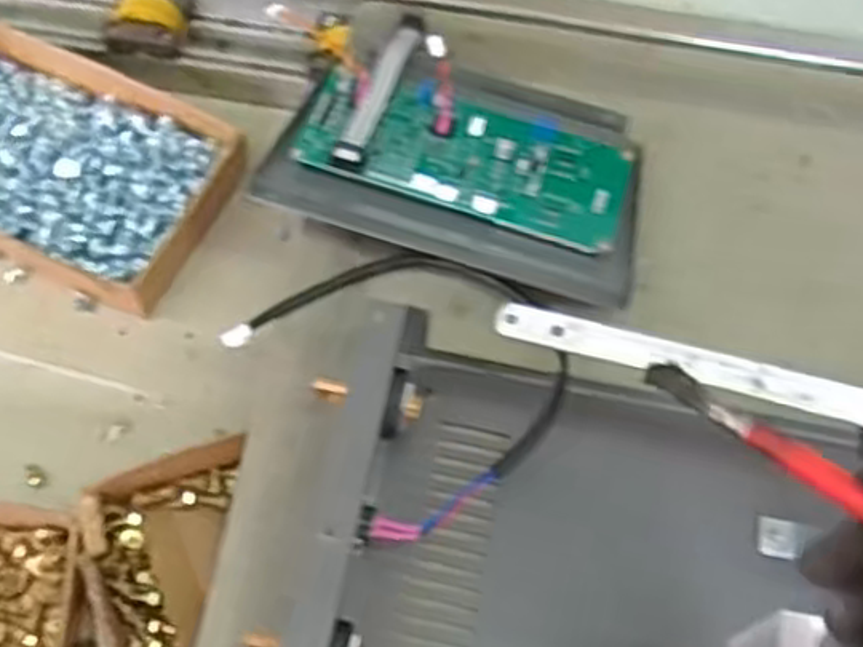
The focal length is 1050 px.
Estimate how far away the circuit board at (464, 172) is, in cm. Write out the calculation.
Endpoints: (307, 99), (627, 200)
Physical size ~ 20.6 cm
Apparent size = sqrt((627 - 307)**2 + (200 - 99)**2) = 336 px
Depth = focal length * physical size / apparent size = 1050 * 20.6 / 336 = 64.4 cm
